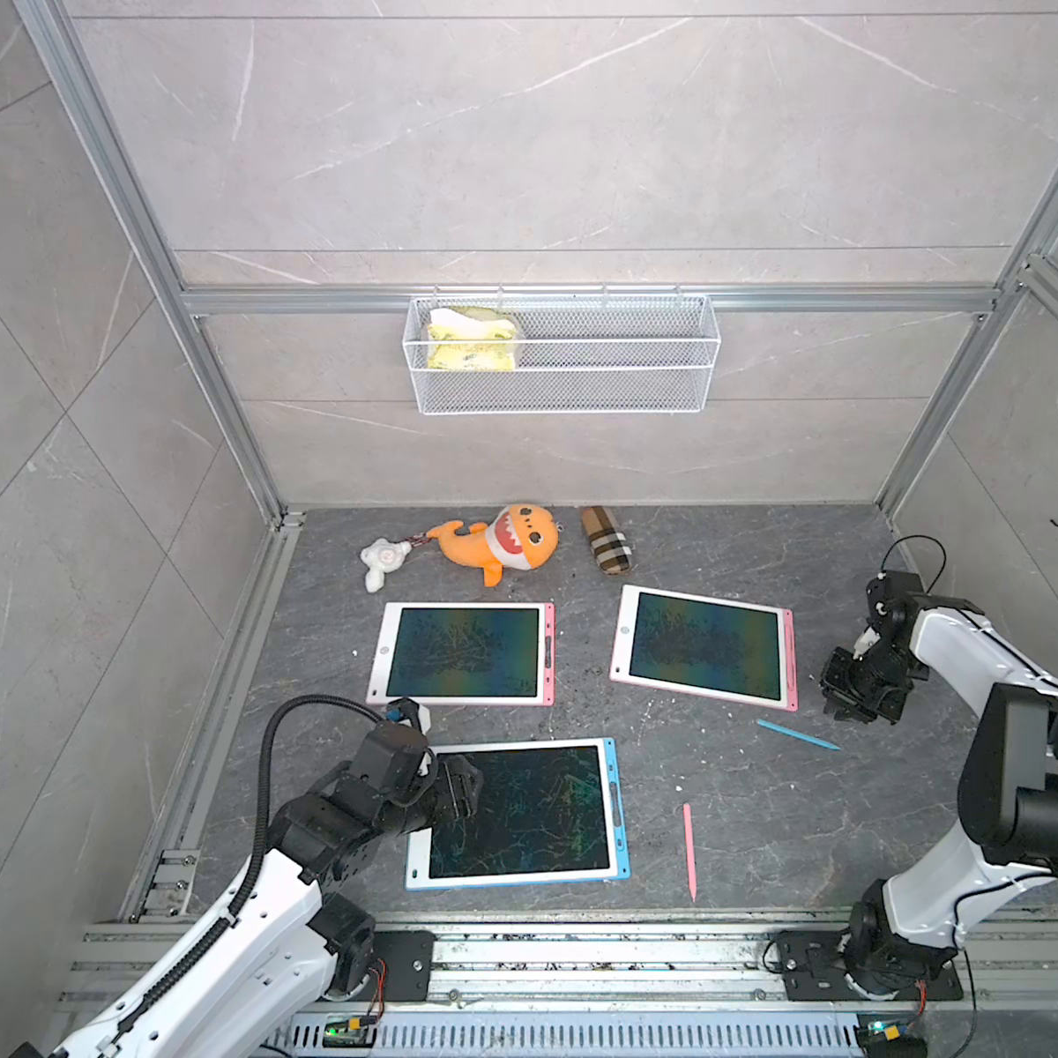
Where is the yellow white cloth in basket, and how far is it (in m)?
(466, 339), 0.886 m
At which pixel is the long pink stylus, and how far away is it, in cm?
(692, 852), 83.4 cm
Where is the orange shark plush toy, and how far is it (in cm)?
(523, 537), 107.3 cm
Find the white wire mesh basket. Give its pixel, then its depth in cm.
(502, 352), 88.1 cm
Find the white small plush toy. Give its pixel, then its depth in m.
(381, 556), 1.099 m
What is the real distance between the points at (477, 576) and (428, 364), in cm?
37.8
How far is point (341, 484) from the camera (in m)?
1.22
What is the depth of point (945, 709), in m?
0.96
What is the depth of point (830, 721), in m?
0.95
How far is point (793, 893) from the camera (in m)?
0.81
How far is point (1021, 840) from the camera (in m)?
0.47
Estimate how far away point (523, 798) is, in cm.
87.3
